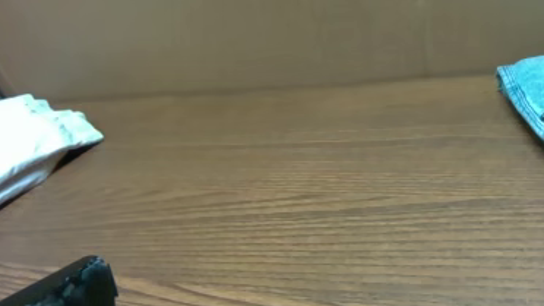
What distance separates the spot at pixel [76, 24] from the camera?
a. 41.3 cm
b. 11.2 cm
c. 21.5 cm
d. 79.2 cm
d
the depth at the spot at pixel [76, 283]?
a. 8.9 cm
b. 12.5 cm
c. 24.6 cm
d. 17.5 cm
a
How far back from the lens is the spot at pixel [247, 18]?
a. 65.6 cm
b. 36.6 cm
a
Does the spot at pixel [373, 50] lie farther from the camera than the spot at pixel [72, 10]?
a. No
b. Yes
a
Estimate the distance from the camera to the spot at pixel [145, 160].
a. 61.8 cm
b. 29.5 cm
a
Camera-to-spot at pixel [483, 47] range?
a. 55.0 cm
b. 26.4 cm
a
